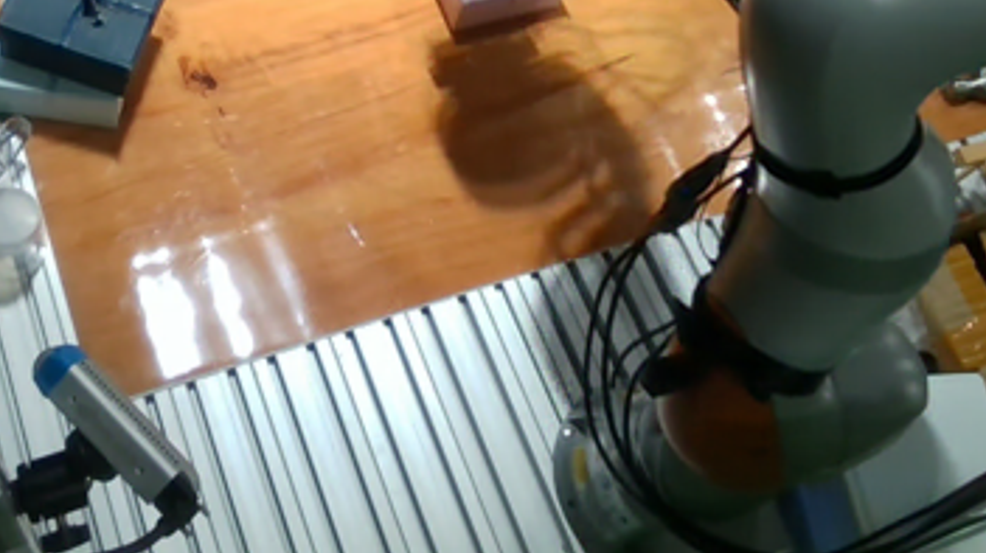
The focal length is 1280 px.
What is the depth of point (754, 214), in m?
0.921
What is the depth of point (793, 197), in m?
0.864
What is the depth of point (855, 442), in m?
0.961
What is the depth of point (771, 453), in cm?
94.9
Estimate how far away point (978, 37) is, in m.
0.747
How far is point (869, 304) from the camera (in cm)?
88.0
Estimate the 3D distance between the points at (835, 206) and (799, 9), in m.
0.161
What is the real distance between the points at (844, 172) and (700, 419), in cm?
24.8
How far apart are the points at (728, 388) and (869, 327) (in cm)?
10.9
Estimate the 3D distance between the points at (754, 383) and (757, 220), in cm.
12.1
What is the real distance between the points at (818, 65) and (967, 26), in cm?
8.5
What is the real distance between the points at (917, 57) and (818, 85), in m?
0.056
